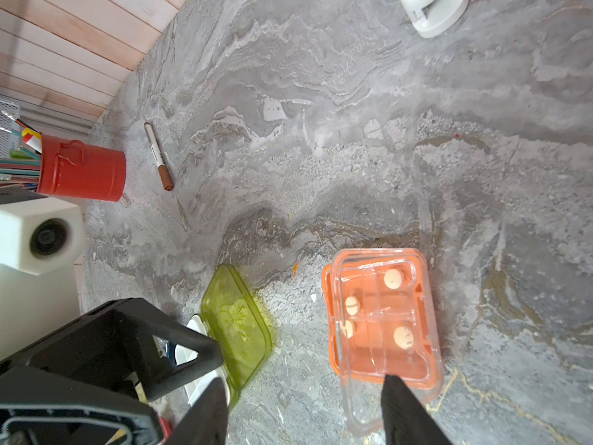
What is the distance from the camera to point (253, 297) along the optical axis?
27.2cm

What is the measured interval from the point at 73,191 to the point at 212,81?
33.1 centimetres

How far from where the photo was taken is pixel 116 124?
59.6 cm

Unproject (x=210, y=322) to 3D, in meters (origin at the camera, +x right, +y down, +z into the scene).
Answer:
(-0.093, 0.101, 0.316)

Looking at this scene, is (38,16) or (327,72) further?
(38,16)

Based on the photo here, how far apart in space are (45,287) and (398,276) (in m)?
0.205

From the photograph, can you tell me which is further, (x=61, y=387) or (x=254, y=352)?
(x=254, y=352)

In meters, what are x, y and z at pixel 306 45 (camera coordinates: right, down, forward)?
(0.009, -0.139, 0.247)

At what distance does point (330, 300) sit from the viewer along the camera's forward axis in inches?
7.57

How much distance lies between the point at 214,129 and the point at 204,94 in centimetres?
5.3

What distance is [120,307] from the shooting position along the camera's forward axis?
19.6cm

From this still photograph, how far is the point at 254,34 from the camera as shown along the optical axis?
30.0 cm

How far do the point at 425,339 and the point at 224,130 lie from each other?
275 mm

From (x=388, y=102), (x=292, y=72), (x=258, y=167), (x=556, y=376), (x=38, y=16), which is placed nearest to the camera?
(x=556, y=376)

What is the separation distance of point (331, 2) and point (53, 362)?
0.289m

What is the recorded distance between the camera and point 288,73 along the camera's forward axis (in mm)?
261

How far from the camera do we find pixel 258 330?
26.2cm

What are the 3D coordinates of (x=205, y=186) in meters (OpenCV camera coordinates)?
(-0.106, -0.039, 0.345)

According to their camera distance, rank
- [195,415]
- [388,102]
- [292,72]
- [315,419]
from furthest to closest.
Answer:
[292,72]
[315,419]
[388,102]
[195,415]

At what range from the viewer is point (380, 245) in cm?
18.9

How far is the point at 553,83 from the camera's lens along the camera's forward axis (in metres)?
0.134

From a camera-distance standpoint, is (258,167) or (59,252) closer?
(59,252)

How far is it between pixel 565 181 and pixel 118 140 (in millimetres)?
668
